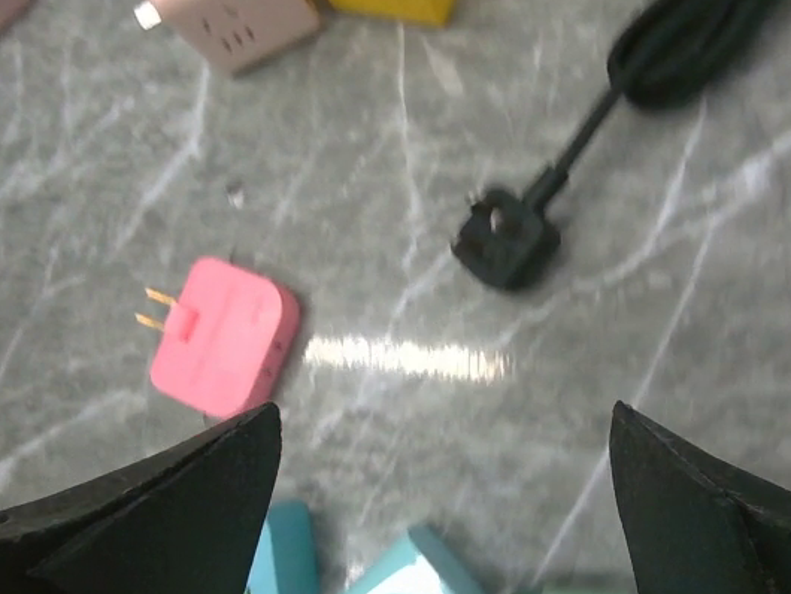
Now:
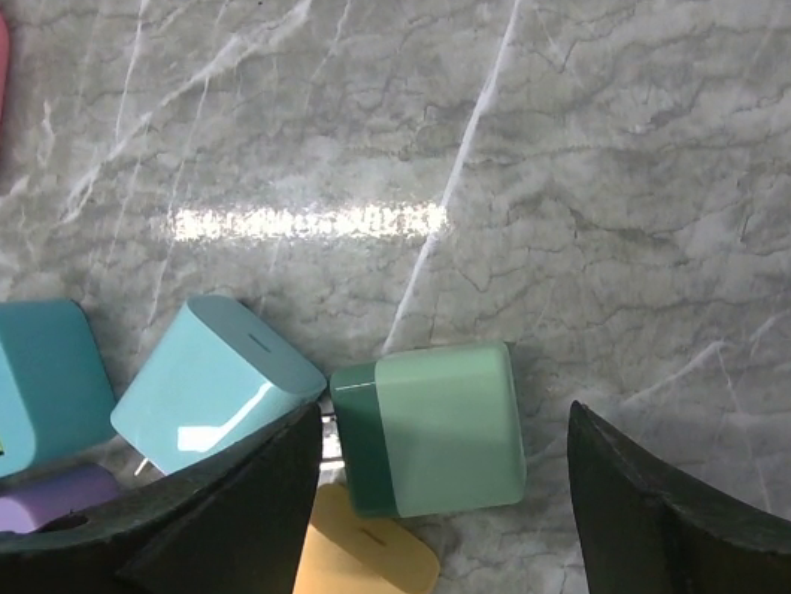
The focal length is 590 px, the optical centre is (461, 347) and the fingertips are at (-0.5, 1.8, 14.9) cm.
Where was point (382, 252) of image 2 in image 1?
[540, 509]
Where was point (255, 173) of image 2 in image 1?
[456, 438]
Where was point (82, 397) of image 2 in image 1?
[297, 577]
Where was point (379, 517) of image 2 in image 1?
out of view
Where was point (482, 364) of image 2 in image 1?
out of view
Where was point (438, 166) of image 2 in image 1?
[589, 456]
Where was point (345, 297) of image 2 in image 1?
[509, 537]
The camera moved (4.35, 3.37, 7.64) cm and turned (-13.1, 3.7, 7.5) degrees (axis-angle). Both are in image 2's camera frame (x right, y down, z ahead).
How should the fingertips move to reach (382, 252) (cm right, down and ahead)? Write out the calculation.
Same point in image 1: (540, 509)
Lens distortion: small
With the camera's turn undone = (540, 509) rotated by (13.1, -3.7, -7.5) degrees = (510, 361)
Disparity in x = 510 - 382 = 128 px
Pixels from centre = 510 - 461 = 49 px
Depth = (focal length × move right - pixels from centre × move ahead) / disparity = (590 × 4.35 - 49 × 7.64) / 128 = (2566.5 - 374.36) / 128 = 2192.14 / 128 = 17.1 cm
Right of the camera = (x - centre x) × depth / focal length = (382 - 461) × 17.1 / 590 = -2.3 cm
Down from the camera = (y - centre y) × depth / focal length = (252 - 347) × 17.1 / 590 = -2.8 cm
Offset = (right, down, depth) - fingertips = (-2.3, -2.8, 17.1) - (-0.5, 1.8, 14.9) = (-1.8, -4.6, 2.2) cm
Would the fingertips close on that exact spot? no
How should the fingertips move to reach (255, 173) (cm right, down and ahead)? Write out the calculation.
Same point in image 1: (456, 438)
Lens distortion: small
With the camera's turn undone = (456, 438) rotated by (13.1, -3.7, -7.5) degrees = (421, 305)
Disparity in x = 421 - 255 = 166 px
Pixels from centre = 421 - 461 = -40 px
Depth = (focal length × move right - pixels from centre × move ahead) / disparity = (590 × 4.35 - (-40) × 7.64) / 166 = (2566.5 - (-305.6)) / 166 = 2872.1 / 166 = 17.3 cm
Right of the camera = (x - centre x) × depth / focal length = (255 - 461) × 17.3 / 590 = -6.0 cm
Down from the camera = (y - centre y) × depth / focal length = (173 - 347) × 17.3 / 590 = -5.1 cm
Offset = (right, down, depth) - fingertips = (-6.0, -5.1, 17.3) - (-0.5, 1.8, 14.9) = (-5.5, -6.9, 2.4) cm
Would the fingertips close on that exact spot? no
